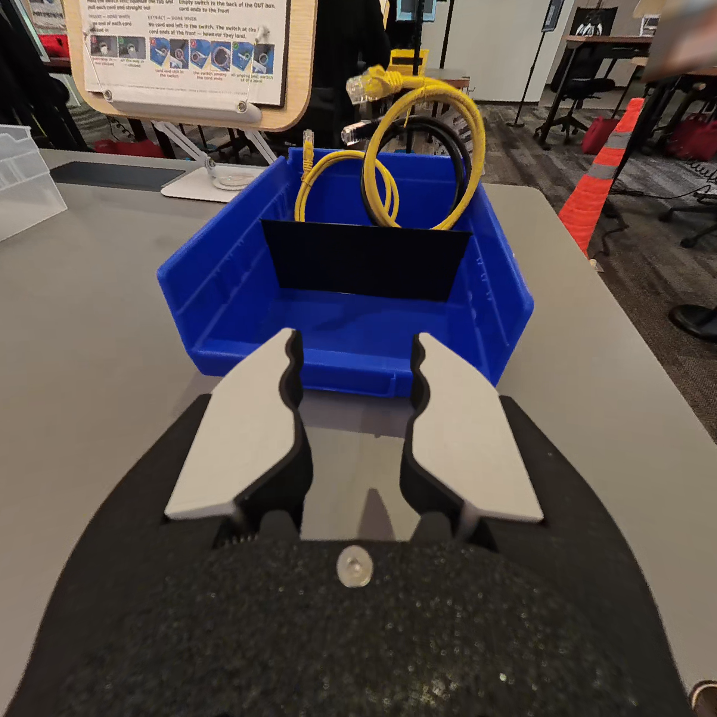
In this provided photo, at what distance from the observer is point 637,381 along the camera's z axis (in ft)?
0.844

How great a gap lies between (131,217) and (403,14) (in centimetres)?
157.5

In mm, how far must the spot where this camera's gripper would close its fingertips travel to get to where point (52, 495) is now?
216

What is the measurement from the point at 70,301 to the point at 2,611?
0.918 ft

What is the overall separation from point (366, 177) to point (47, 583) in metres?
0.327

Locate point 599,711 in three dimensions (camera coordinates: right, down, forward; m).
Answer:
(0.029, 0.043, 0.036)

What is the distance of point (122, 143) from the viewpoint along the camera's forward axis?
2169mm

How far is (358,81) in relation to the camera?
0.656 feet

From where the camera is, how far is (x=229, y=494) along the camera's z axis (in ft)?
0.207

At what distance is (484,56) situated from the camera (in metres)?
4.472

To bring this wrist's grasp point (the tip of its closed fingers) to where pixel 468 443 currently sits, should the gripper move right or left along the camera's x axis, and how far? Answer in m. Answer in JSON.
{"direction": "right", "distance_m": 0.028}

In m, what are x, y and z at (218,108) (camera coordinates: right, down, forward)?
(-0.176, -0.314, 0.379)

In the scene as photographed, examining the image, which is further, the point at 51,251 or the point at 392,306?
the point at 51,251

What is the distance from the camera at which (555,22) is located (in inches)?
138.54

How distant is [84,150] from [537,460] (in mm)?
1499

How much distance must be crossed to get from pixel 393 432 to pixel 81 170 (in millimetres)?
808

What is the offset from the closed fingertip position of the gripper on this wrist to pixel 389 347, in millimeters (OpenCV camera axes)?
(29, 1, 134)

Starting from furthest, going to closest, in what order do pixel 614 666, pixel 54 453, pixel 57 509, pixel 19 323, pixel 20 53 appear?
pixel 20 53, pixel 19 323, pixel 54 453, pixel 57 509, pixel 614 666

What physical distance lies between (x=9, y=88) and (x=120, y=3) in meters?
1.238

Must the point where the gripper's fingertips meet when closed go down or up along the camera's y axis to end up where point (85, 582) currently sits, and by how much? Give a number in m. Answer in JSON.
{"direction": "down", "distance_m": 0.048}

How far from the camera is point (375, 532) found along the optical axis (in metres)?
0.176

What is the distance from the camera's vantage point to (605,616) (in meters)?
0.047

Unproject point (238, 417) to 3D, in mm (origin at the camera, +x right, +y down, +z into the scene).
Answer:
(-33, 16, 82)

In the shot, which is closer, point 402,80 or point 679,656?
point 679,656

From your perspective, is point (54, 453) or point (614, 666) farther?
point (54, 453)

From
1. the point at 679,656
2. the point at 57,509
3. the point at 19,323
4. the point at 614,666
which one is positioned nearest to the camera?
the point at 614,666

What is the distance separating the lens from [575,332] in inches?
11.71
